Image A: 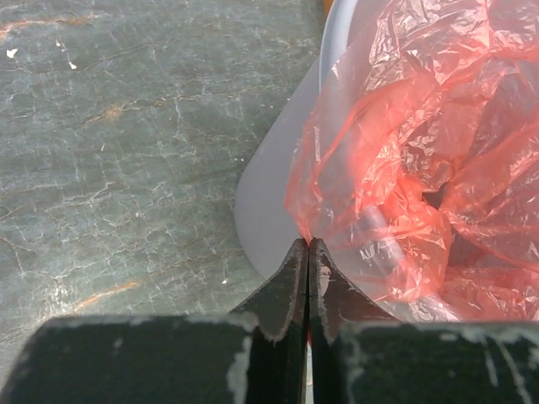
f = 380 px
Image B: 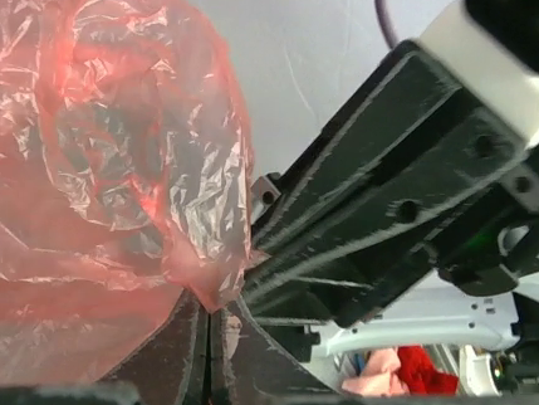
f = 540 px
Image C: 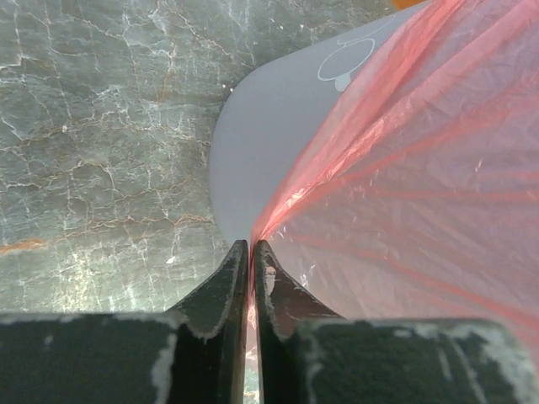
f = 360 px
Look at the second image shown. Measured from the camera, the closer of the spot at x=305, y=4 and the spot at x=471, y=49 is the spot at x=471, y=49.
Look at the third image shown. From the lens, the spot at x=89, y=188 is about 20.6 cm away.
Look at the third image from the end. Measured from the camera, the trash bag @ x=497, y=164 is 21.4 cm away.
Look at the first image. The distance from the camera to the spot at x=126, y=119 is 39.2 cm.
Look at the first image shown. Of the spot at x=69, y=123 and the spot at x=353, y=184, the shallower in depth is the spot at x=353, y=184.
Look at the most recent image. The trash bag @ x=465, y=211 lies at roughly 23.0 cm from the camera.
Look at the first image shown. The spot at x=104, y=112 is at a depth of 38.7 cm.
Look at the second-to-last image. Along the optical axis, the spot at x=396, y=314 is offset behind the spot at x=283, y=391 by 45.5 cm.
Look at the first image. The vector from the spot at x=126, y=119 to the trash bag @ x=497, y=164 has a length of 33.6 cm.
